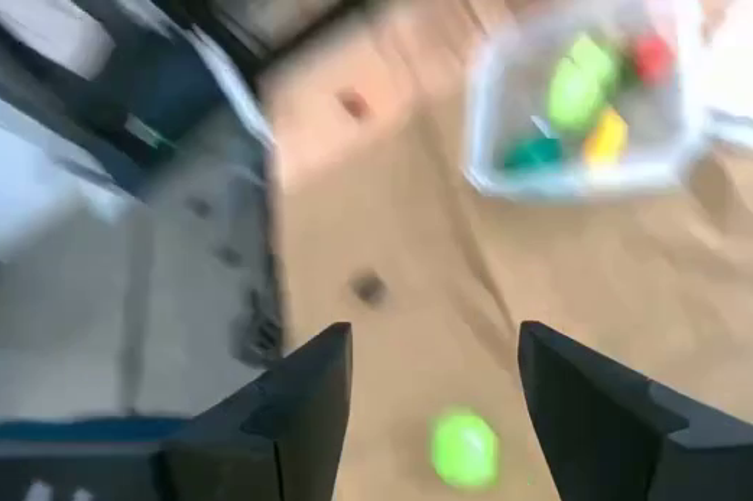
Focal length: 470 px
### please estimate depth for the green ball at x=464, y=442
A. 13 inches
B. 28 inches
A.

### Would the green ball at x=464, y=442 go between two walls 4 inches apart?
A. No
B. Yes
B.

